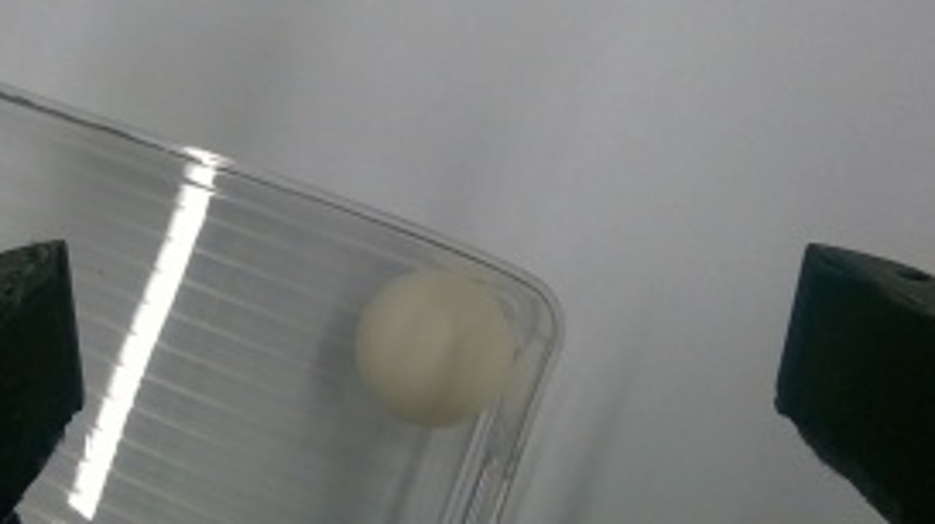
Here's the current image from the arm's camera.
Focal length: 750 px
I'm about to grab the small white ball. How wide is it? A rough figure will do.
47 millimetres

